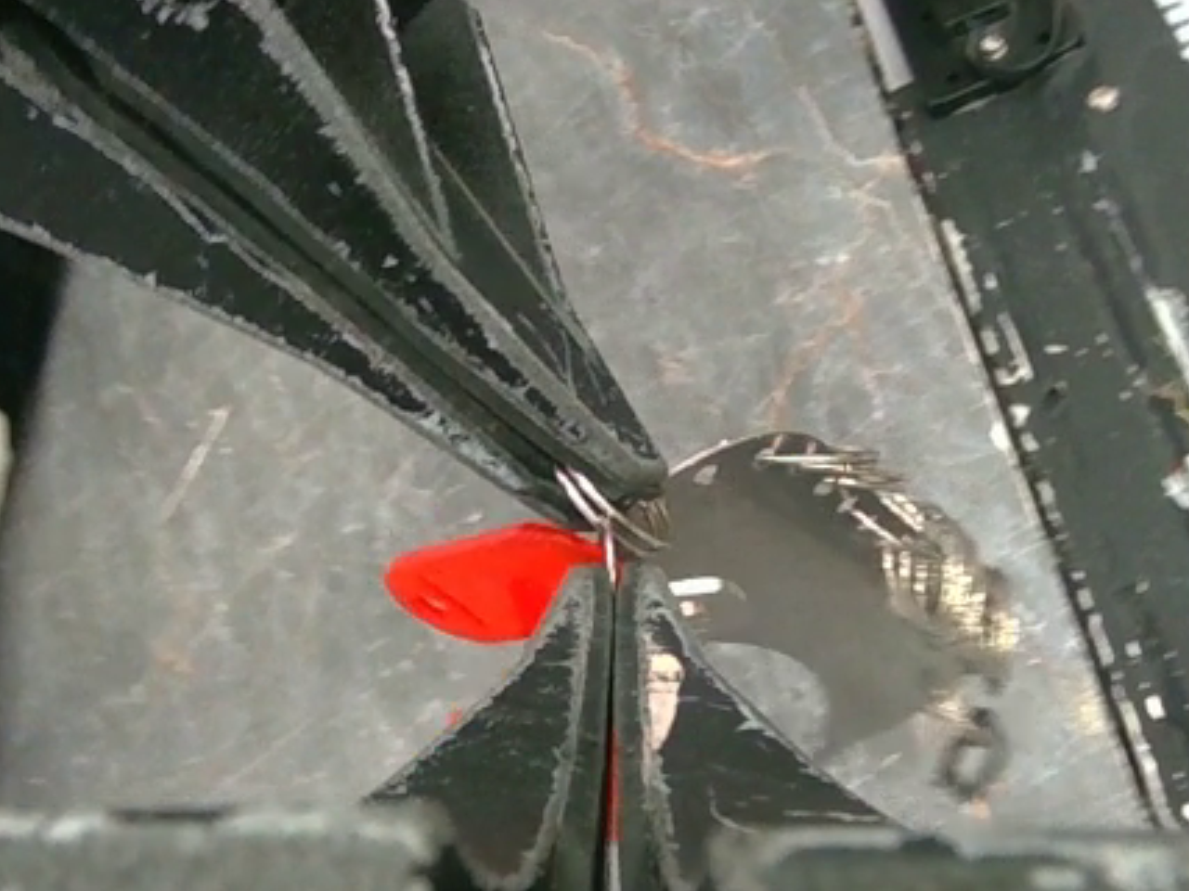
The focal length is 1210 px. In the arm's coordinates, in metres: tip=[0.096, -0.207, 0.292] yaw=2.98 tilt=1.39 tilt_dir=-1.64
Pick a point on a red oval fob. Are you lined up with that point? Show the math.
Red oval fob: pixel (477, 586)
Going straight down, the gripper lands at: (1037, 883)
Gap right in the image ~ -0.026 m
Gap up in the image ~ 0.008 m
Image right, in the arm's axes = (cos(yaw), sin(yaw)) = (cos(2.98), sin(2.98)) = (-0.987, 0.161)
Image up, in the arm's axes = (-sin(yaw), cos(yaw)) = (-0.161, -0.987)
Move = gap right * image right + gap up * image up = -0.026 * (-0.987, 0.161) + 0.008 * (-0.161, -0.987) = (0.024, -0.012) m
Target = tip + move = (0.096, -0.207) + (0.024, -0.012) = (0.120, -0.219) m
Distance to move = sqrt(0.024**2 + (-0.012)**2) = 0.027 m
Lined up (within 0.02 m)? 0.027 >= 0.02, so no
